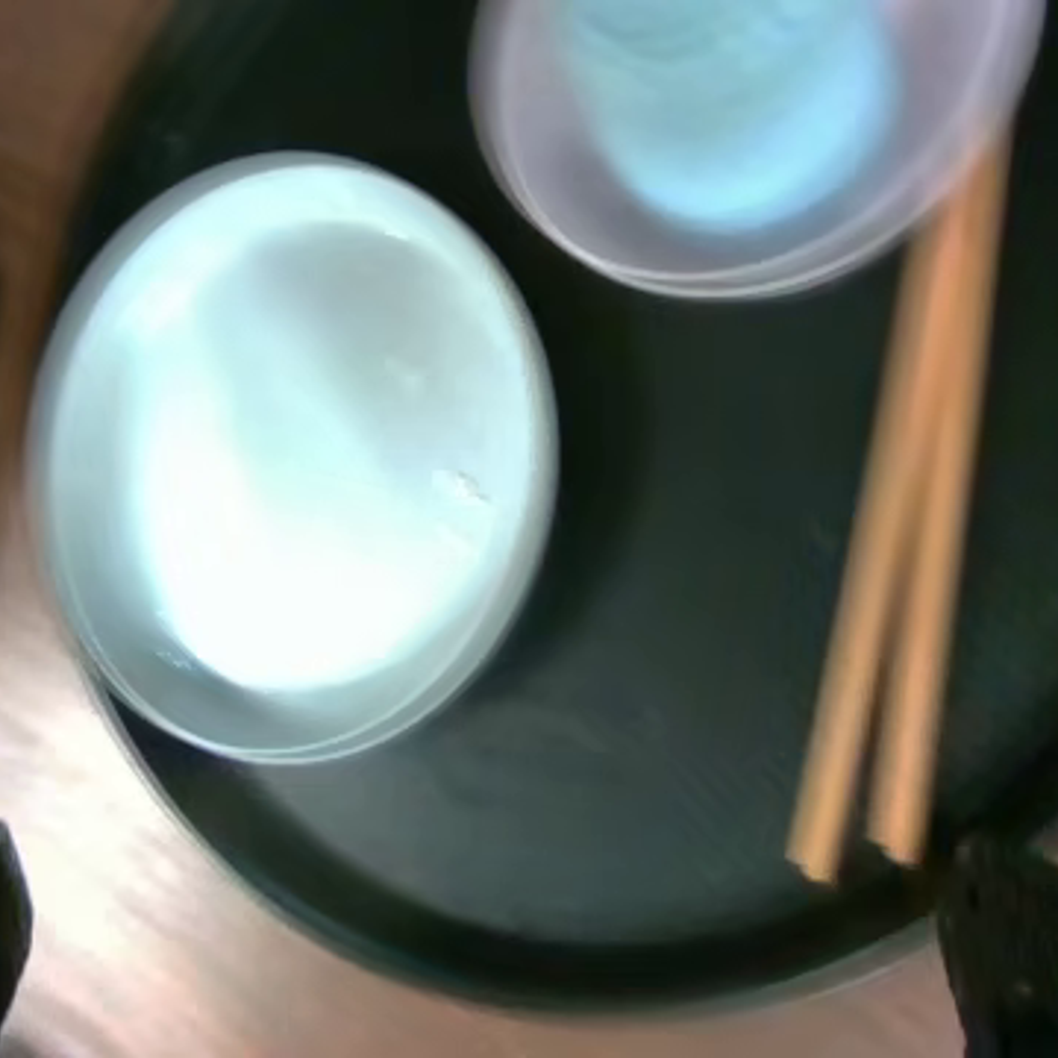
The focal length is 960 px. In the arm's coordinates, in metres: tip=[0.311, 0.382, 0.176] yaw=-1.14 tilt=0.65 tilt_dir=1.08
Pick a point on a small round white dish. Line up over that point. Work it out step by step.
Small round white dish: pixel (292, 442)
Going straight down, the gripper lands at: (753, 702)
Offset right in the image: about -0.150 m
Offset up in the image: about 0.081 m
Image right, in the arm's axes = (cos(yaw), sin(yaw)) = (cos(-1.14), sin(-1.14)) = (0.418, -0.909)
Image up, in the arm's axes = (-sin(yaw), cos(yaw)) = (0.909, 0.418)
Move = offset right * image right + offset up * image up = -0.150 * (0.418, -0.909) + 0.081 * (0.909, 0.418) = (0.011, 0.170) m
Target = tip + move = (0.311, 0.382) + (0.011, 0.170) = (0.322, 0.552) m
Length of the move = sqrt(0.011^2 + 0.170^2) = 0.170 m
Lined up to begin with (within 0.02 m)? 0.170 >= 0.02, so no
